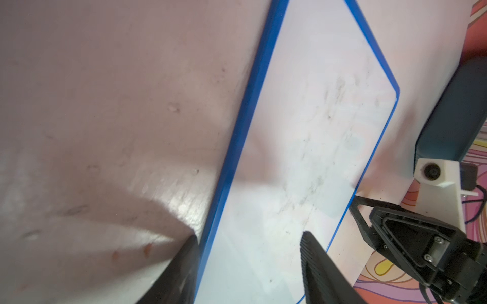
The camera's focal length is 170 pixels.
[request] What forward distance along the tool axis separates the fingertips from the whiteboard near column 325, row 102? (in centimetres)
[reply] 5.8 centimetres
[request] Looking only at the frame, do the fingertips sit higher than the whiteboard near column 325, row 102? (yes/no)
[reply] No
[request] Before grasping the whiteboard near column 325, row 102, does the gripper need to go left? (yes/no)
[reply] No
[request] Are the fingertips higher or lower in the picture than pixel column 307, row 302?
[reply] Higher
